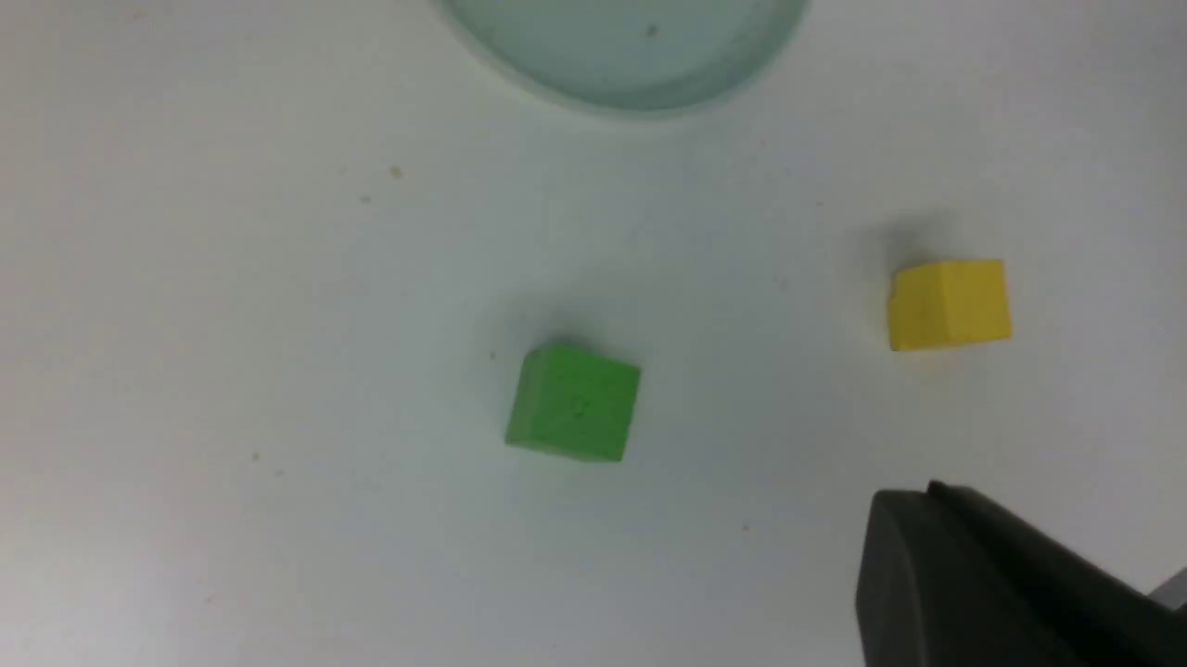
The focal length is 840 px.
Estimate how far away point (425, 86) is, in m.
0.321
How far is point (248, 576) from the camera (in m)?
0.275
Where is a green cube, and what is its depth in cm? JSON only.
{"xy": [573, 404], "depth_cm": 28.5}
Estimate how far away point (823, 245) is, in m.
0.375
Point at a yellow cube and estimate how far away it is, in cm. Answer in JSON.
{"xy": [948, 304], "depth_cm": 34.8}
